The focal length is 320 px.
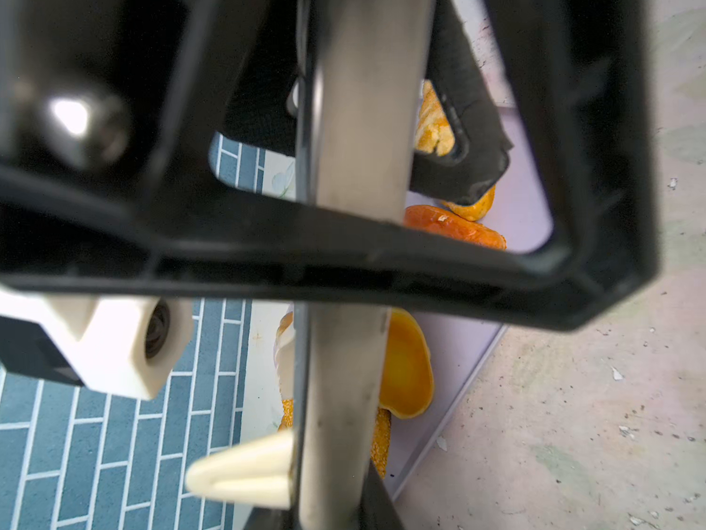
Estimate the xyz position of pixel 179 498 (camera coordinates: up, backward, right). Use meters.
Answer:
(-0.361, -0.475, -0.289)

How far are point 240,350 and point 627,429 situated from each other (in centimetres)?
54.2

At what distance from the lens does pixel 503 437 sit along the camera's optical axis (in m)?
0.253

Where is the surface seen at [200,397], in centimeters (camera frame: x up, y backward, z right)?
(-21.7, -52.0, -27.1)

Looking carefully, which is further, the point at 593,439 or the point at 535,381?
the point at 535,381

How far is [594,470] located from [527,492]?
4.7cm

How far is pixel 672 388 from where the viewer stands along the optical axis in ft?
0.659

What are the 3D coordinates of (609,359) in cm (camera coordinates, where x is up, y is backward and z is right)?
(-5.8, -22.2, 16.4)

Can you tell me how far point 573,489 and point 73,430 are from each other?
575 millimetres

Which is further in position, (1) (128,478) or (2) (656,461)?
(1) (128,478)

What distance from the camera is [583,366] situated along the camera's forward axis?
23.0 cm

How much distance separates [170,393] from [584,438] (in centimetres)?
53.7

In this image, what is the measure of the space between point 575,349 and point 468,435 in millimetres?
104

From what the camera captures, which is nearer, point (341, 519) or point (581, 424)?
point (341, 519)

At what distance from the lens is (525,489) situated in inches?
9.33

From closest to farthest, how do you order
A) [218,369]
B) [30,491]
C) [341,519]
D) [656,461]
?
[341,519]
[656,461]
[30,491]
[218,369]

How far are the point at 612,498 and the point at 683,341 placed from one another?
97 millimetres

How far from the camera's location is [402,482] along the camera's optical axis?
0.300 m

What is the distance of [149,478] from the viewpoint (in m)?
0.450

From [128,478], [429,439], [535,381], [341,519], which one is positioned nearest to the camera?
[341,519]

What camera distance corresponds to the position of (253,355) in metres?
0.560

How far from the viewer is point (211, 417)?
1.735 ft

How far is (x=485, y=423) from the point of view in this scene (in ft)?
0.865
